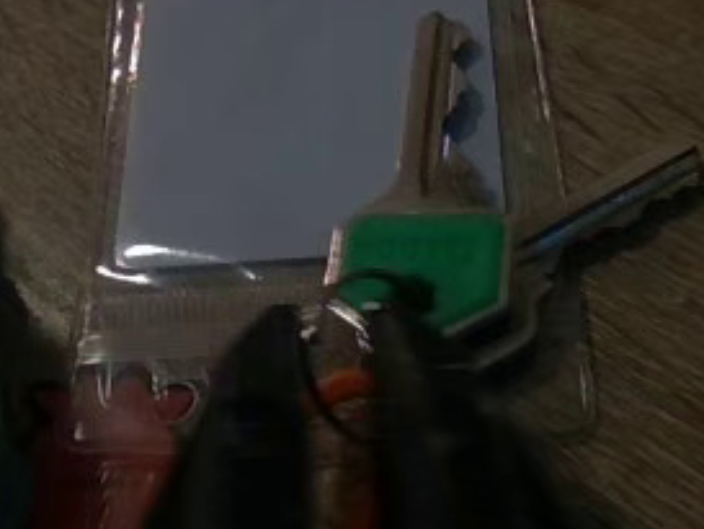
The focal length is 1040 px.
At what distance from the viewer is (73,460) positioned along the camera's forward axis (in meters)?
0.13

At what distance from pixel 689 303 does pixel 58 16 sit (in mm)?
107

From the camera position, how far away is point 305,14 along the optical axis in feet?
0.51

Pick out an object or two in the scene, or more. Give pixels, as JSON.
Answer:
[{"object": "clear card sleeve", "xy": [303, 9]}]

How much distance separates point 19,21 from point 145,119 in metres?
0.04

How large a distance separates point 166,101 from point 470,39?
0.149ft

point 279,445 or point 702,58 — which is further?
point 702,58

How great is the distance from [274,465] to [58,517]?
0.06 m

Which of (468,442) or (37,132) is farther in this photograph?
(37,132)

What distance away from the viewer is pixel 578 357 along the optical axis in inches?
5.02

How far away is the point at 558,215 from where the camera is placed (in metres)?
0.13

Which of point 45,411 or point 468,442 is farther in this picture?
point 45,411

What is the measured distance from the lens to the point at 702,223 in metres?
0.13

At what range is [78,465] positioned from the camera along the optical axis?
0.423 feet

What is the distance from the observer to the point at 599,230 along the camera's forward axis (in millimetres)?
133

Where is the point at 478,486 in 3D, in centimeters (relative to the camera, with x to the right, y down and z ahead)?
(1.0, 1.8, 8.6)

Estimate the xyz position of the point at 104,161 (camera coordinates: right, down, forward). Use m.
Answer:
(-0.037, -0.015, 0.151)

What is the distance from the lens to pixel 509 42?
0.15 meters
